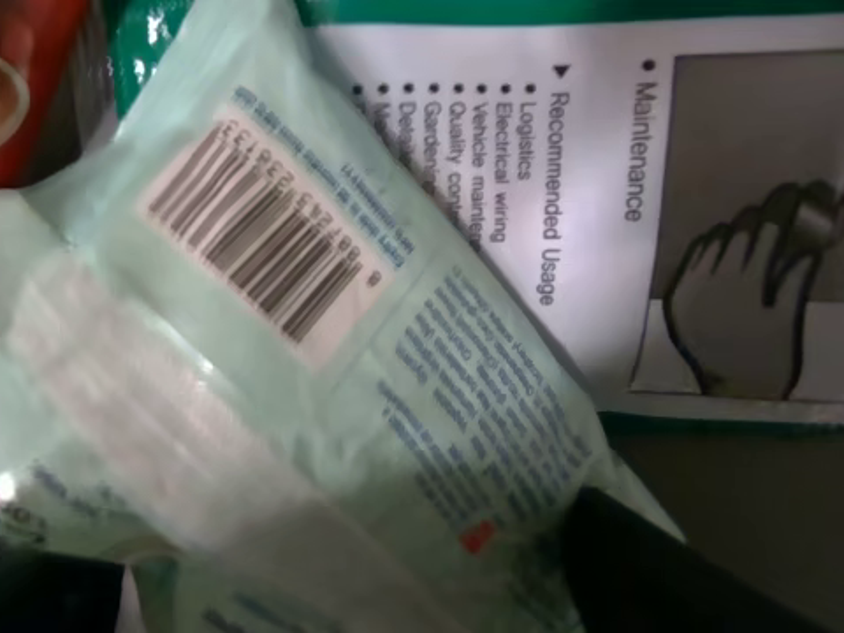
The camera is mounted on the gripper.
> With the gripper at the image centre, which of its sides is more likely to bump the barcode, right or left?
Left
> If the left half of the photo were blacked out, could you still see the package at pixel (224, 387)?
No
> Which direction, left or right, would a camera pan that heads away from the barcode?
Right
